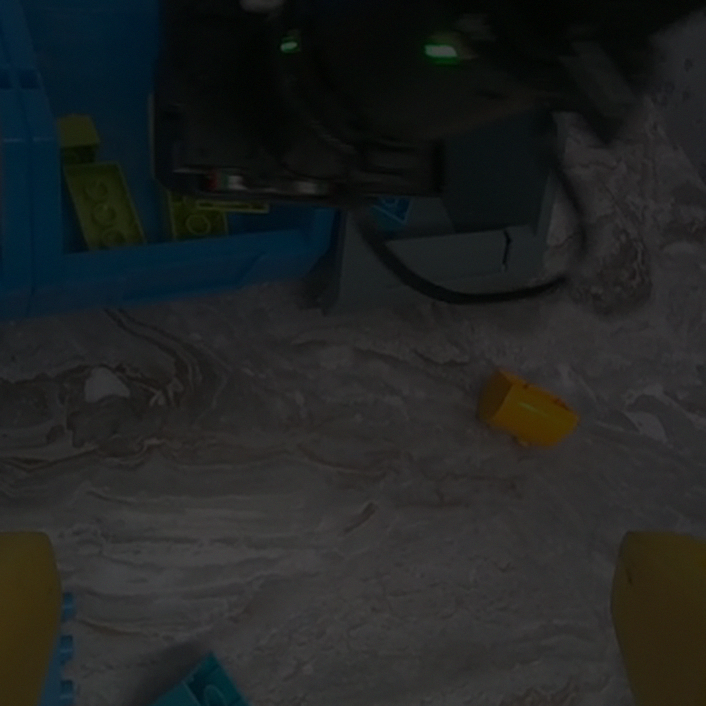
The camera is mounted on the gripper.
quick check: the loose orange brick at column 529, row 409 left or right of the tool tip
right
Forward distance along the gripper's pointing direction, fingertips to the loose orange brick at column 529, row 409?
approximately 30.2 cm
